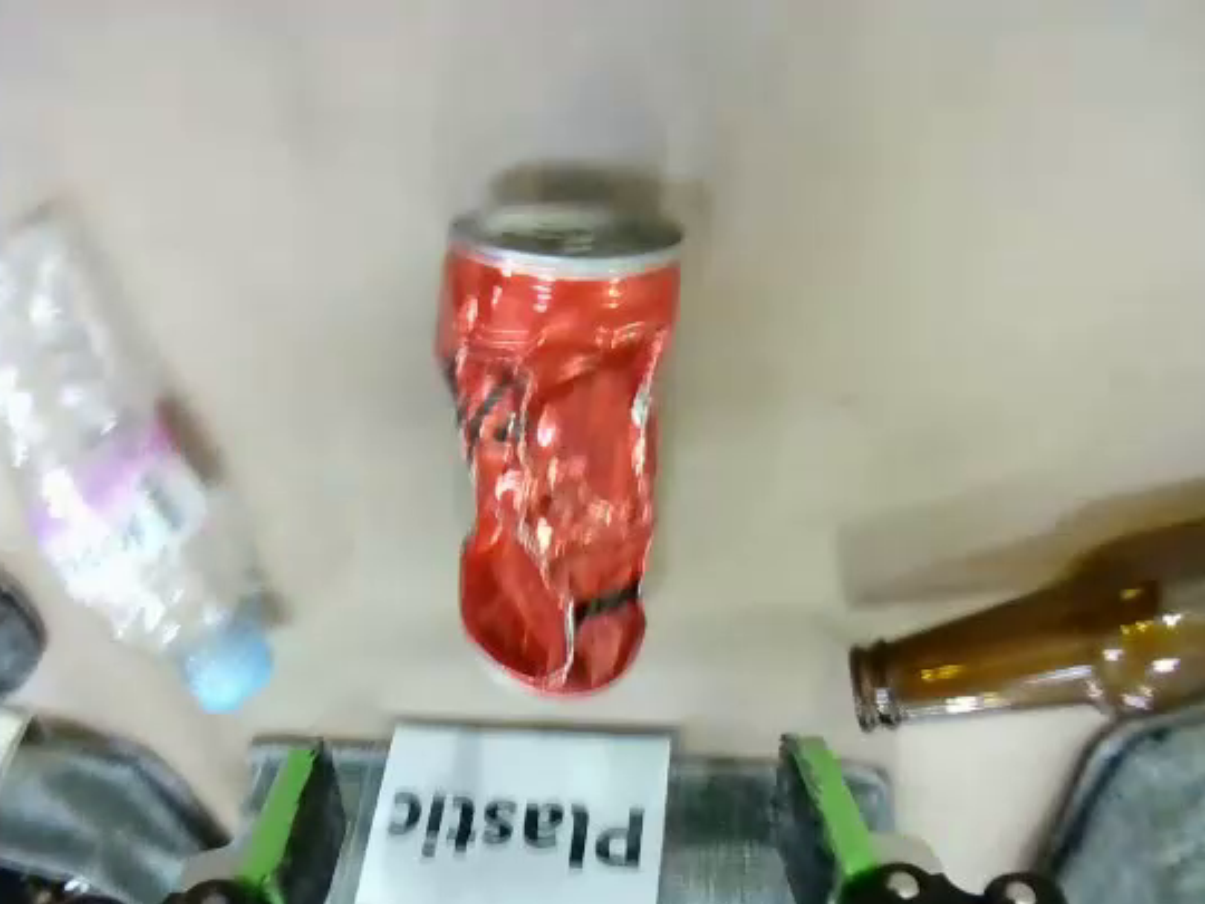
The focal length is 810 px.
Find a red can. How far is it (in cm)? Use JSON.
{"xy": [561, 291], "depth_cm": 15.1}
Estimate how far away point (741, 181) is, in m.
0.170
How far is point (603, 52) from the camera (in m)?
0.158
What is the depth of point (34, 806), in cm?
35.3
